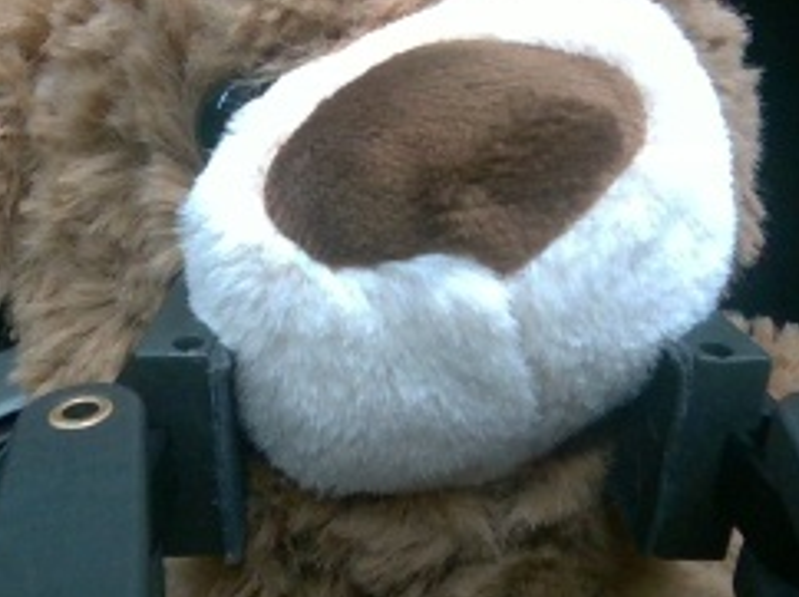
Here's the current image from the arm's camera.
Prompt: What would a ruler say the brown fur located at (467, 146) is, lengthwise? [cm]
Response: 4 cm or so.

